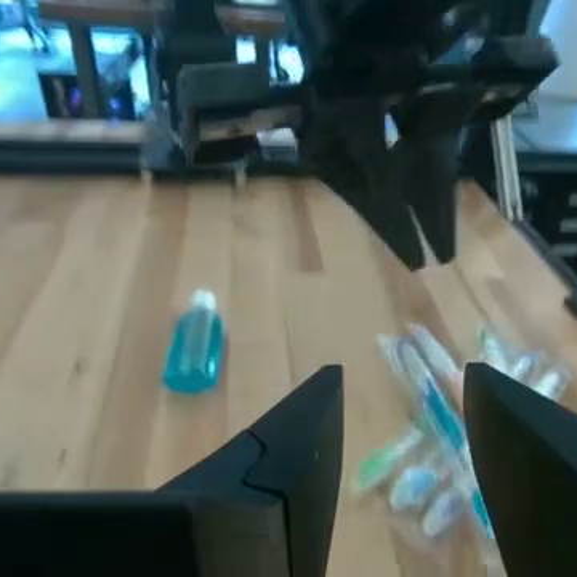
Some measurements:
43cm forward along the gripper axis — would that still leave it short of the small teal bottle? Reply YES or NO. NO
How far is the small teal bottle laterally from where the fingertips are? Around 12.7cm left.
